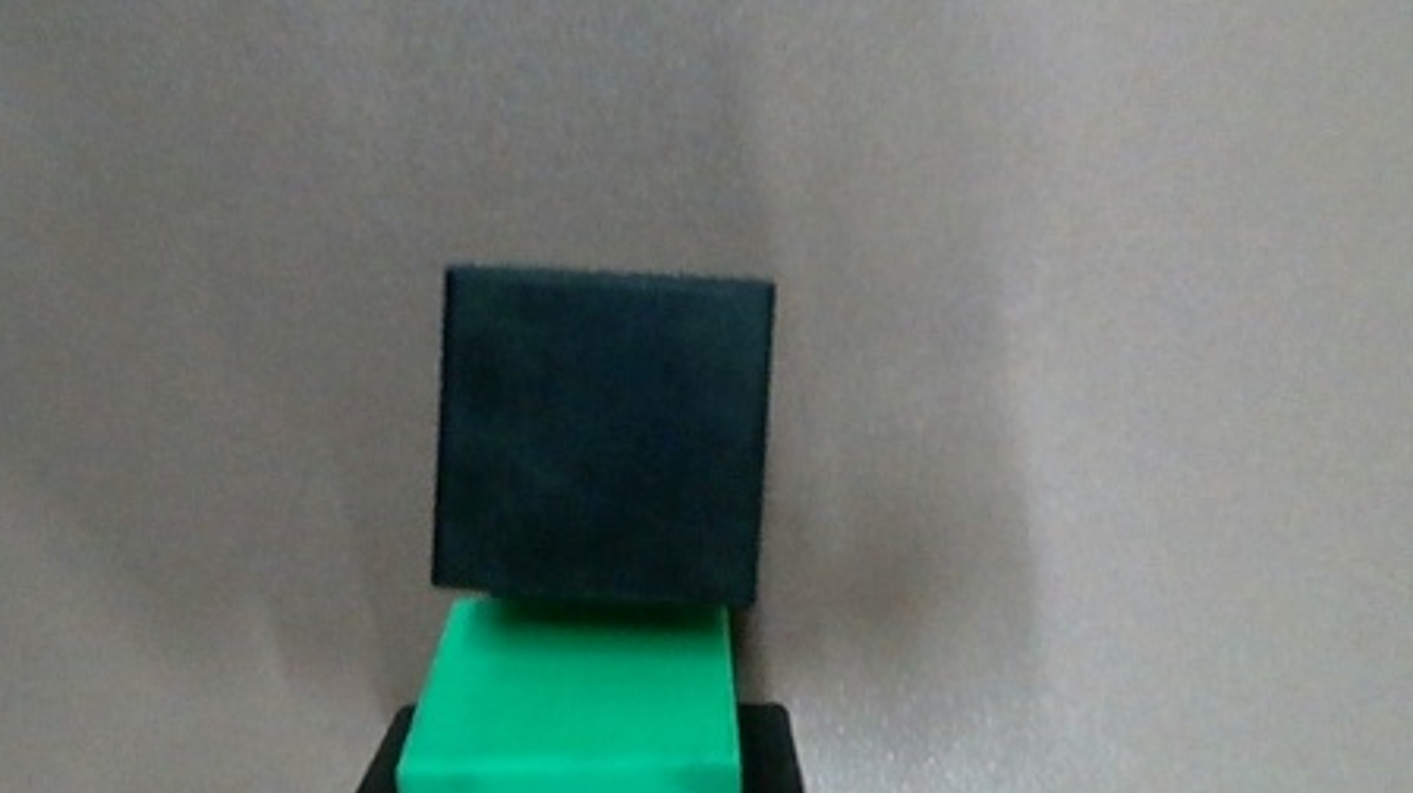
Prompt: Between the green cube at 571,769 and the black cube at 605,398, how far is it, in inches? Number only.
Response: 1.5

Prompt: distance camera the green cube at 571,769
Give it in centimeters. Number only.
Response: 12.1

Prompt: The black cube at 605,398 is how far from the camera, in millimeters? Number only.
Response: 126

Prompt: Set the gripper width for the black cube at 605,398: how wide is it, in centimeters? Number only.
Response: 3.3

